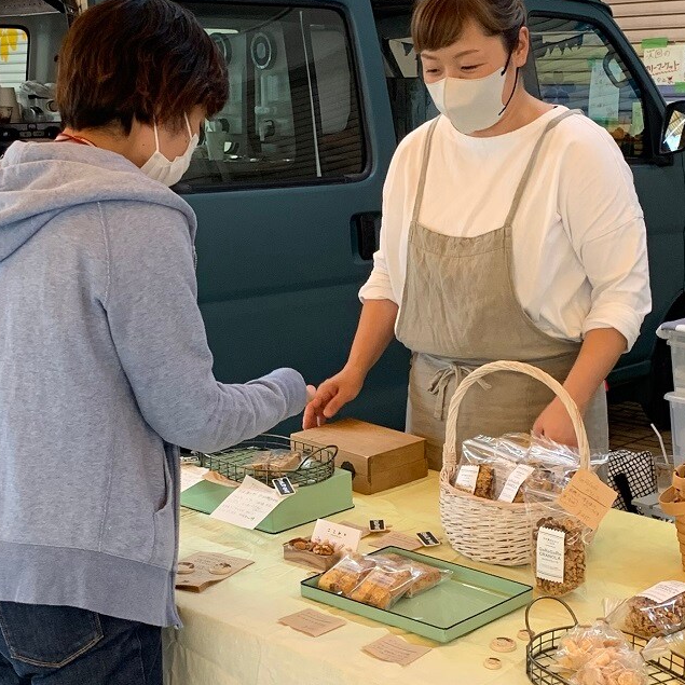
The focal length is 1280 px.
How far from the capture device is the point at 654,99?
5.62 m

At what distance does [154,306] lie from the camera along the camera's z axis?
175 centimetres

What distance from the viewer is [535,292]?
267cm

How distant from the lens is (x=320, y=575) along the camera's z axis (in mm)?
2124

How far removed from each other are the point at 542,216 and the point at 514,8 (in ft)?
1.40

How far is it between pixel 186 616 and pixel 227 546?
31cm

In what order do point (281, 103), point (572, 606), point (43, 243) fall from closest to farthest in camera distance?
point (43, 243), point (572, 606), point (281, 103)

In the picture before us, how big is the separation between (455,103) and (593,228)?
386mm

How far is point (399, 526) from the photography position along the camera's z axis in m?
2.43

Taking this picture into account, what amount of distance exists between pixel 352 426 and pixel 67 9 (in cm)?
163

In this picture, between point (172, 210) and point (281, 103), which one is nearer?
point (172, 210)

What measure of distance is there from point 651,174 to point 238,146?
2.19 m

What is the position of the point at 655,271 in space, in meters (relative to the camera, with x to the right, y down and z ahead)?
(1.37, -0.31, 5.67)

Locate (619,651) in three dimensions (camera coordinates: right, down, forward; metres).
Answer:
(0.39, 0.43, 1.78)

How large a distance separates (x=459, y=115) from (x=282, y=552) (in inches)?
39.6

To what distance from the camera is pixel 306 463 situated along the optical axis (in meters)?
2.55

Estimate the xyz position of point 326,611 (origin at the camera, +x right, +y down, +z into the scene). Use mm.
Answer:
(-26, 432, 2048)

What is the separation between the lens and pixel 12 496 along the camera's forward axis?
69.2 inches

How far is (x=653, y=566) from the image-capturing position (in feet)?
7.29

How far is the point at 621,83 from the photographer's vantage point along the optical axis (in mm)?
5609

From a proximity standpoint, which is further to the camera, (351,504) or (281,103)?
(281,103)

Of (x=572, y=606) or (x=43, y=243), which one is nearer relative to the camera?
(x=43, y=243)

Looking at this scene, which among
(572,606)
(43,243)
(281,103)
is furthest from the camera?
(281,103)
